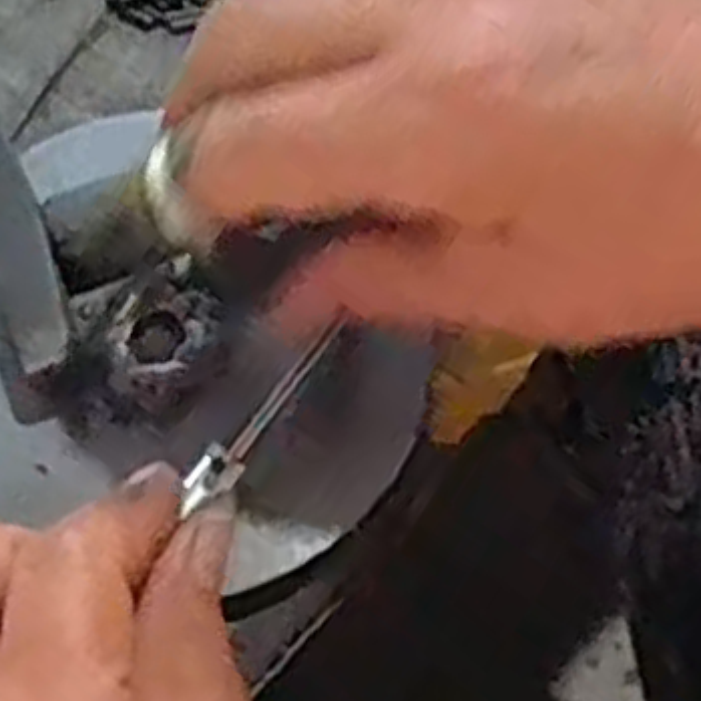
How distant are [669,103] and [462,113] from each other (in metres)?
0.037

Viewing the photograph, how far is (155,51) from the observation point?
0.354 meters

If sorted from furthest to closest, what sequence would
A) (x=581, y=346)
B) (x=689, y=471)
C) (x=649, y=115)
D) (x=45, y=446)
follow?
(x=689, y=471)
(x=45, y=446)
(x=581, y=346)
(x=649, y=115)

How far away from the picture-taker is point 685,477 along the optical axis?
491 mm

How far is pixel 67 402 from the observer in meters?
0.305

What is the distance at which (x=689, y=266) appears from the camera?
0.248m

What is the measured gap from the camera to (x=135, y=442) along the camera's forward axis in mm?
303

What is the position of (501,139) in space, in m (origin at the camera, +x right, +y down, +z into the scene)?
(0.026, -0.037, 0.228)

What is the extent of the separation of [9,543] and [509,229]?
119 mm

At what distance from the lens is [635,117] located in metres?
0.229

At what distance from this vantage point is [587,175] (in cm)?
23.5

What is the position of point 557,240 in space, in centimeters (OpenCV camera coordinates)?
(3.8, -2.0, 24.3)

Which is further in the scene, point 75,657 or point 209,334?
point 209,334

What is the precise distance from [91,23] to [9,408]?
118 mm

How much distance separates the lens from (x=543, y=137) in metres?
0.229

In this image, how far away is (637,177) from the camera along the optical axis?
0.774ft

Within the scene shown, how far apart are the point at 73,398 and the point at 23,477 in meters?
0.021

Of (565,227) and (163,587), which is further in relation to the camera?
(163,587)

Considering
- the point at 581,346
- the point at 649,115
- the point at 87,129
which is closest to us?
the point at 649,115

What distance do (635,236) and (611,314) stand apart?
0.056 feet

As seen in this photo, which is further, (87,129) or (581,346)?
(87,129)

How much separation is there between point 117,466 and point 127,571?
2.14 inches

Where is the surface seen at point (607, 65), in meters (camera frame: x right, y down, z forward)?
(0.045, -0.050, 0.229)
